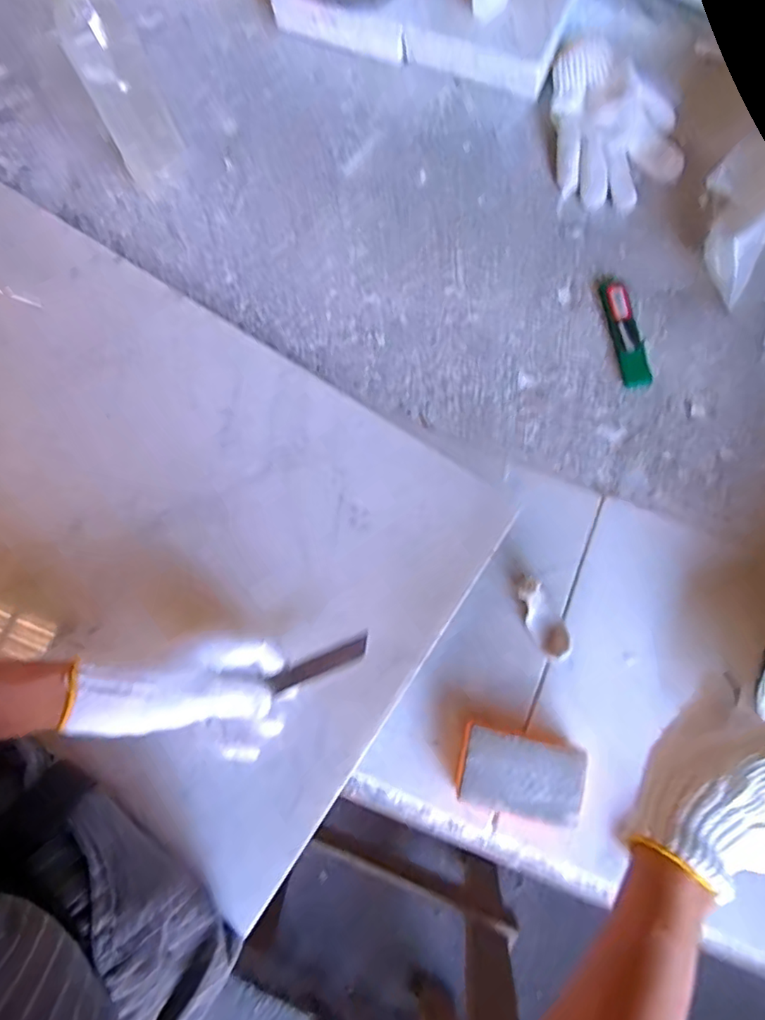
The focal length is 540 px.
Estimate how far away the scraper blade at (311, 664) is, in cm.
41.2
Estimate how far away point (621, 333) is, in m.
0.53
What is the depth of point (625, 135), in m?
0.55
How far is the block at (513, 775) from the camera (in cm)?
42.8
